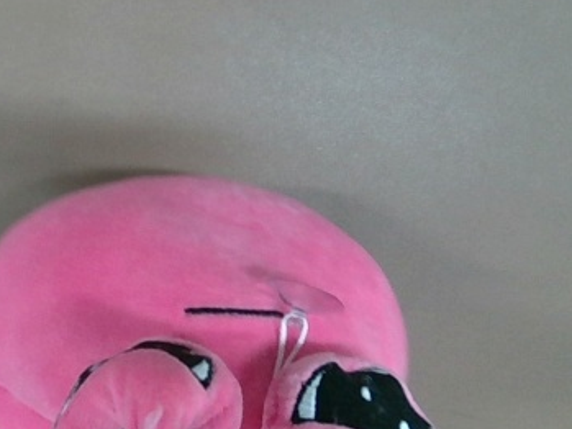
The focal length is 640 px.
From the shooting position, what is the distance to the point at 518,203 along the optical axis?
1.160ft

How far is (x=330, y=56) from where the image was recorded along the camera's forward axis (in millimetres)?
330

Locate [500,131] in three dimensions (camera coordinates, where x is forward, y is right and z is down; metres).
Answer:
(0.346, 0.109, -0.042)

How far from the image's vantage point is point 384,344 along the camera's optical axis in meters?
0.318

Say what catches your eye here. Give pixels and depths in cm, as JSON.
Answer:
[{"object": "toy", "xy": [194, 269], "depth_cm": 28.5}]

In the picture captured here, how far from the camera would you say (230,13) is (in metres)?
0.320

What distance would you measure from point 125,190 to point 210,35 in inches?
3.57

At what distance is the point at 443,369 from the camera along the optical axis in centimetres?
36.5

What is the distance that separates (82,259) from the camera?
0.962ft

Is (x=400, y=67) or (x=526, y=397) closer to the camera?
(x=400, y=67)

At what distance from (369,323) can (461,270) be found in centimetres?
7.7

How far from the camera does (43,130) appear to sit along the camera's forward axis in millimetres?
318

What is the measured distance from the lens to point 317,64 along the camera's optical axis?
33.0 centimetres

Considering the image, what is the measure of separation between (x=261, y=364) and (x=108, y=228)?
0.372 feet

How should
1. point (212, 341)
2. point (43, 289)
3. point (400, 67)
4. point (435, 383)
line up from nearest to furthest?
1. point (212, 341)
2. point (43, 289)
3. point (400, 67)
4. point (435, 383)

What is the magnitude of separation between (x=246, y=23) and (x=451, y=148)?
12.4cm

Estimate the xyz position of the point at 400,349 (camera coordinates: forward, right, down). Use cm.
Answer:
(34.7, 6.0, 7.2)

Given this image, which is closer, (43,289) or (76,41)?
(43,289)
